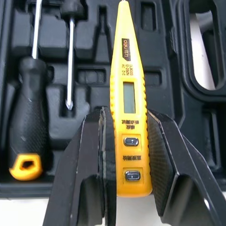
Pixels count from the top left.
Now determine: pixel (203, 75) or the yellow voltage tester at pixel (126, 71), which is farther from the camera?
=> Pixel (203, 75)
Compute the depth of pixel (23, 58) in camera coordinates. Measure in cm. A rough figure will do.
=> Approximately 14 cm
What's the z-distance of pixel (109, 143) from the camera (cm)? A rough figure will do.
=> Approximately 7 cm
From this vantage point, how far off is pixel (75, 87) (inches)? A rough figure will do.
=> Approximately 6 in
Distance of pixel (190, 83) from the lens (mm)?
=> Approximately 143 mm
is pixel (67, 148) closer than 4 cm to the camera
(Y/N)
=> N
